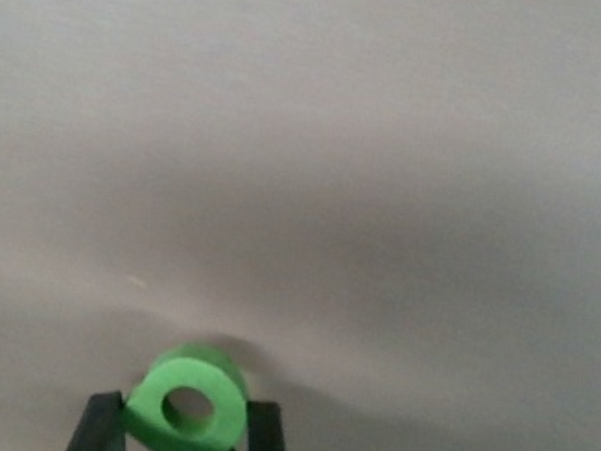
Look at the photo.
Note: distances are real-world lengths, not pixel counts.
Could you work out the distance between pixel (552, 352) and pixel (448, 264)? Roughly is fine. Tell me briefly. About 34 millimeters, straight-line.
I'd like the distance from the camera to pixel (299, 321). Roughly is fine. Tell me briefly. About 177 millimeters.
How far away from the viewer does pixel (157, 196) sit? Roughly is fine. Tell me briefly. Depth: 169 millimeters.
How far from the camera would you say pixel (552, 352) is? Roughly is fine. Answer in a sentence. It's 182 millimeters away.
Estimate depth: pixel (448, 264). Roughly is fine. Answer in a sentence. That's 176 millimeters.
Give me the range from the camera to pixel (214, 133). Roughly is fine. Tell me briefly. Looks like 166 millimeters.
